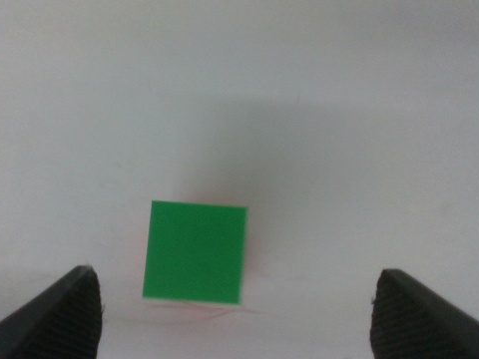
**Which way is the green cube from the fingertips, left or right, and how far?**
16 millimetres to the left

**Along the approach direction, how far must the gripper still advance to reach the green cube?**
110 millimetres

